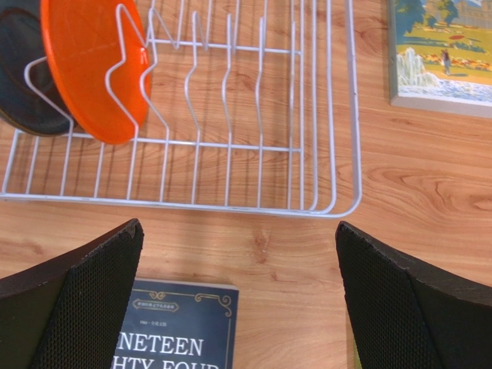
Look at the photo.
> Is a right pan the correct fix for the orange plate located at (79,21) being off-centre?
no
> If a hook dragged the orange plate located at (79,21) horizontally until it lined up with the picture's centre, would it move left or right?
right
